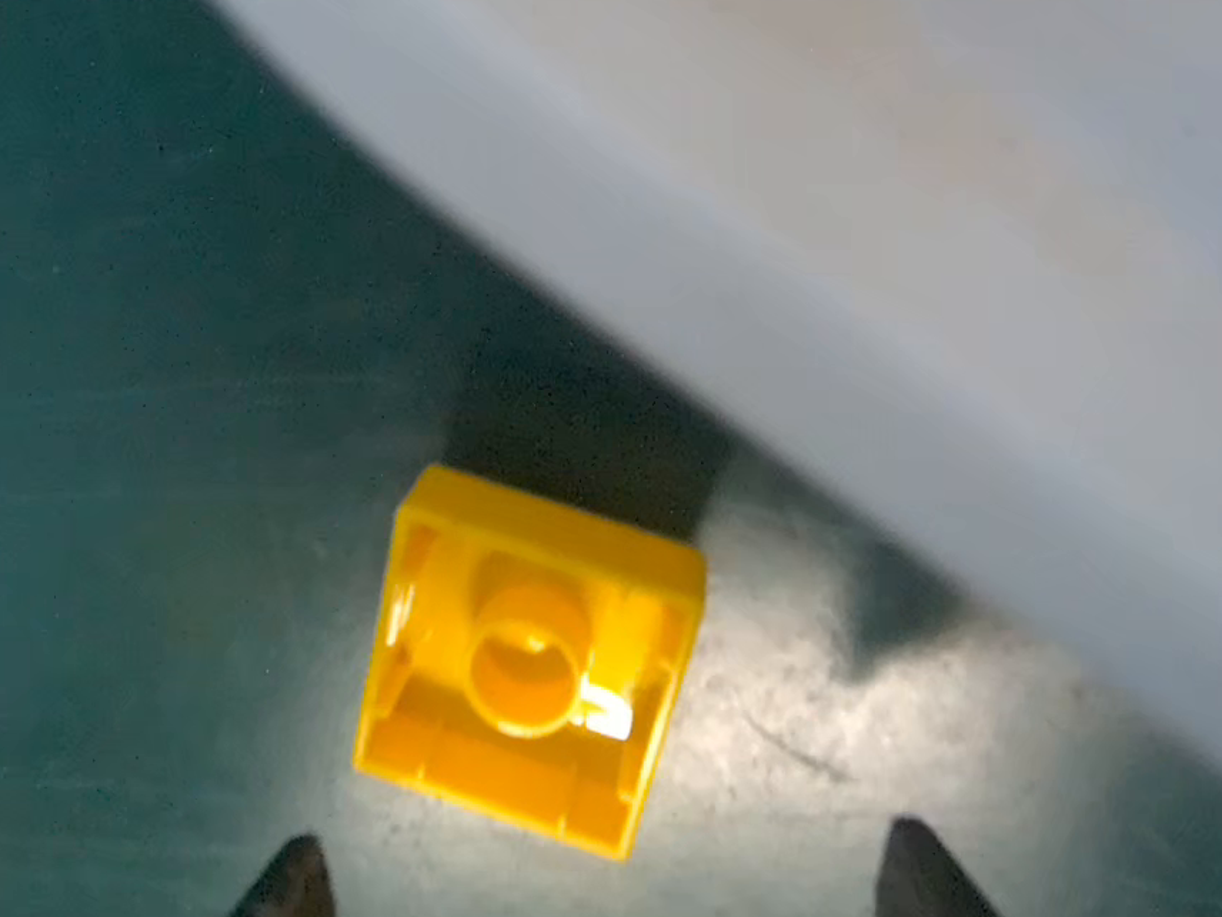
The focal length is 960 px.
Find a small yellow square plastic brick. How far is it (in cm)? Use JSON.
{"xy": [536, 606], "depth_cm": 9.7}
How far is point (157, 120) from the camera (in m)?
0.10
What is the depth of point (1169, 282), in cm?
9.0
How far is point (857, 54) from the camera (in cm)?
8.7
